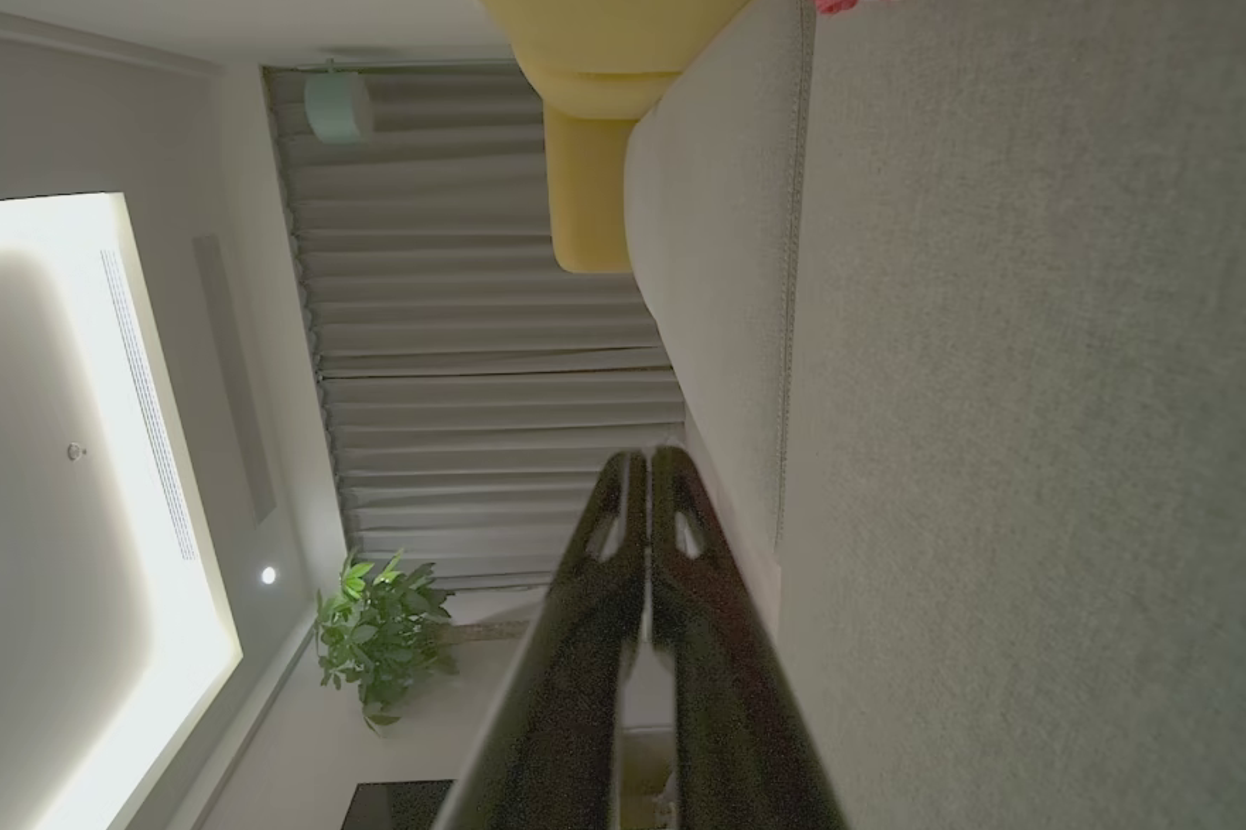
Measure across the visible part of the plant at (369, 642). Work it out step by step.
Physical size ≈ 55.5 cm
Edge pixels: (320, 647), (439, 636)
Size in pixels = √((439 - 320)² + (647 - 636)²) = 120 px
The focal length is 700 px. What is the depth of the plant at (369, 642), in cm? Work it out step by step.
Distance = focal length × physical size / size in pixels = 700 × 55.5 / 120 = 323.8 cm
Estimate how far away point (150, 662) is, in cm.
296.6
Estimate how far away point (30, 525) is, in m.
2.402
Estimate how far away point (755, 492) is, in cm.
66.6
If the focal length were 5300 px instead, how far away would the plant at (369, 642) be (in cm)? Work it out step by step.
Distance = focal length × physical size / size in pixels = 5300 × 55.5 / 120 = 2451.2 cm
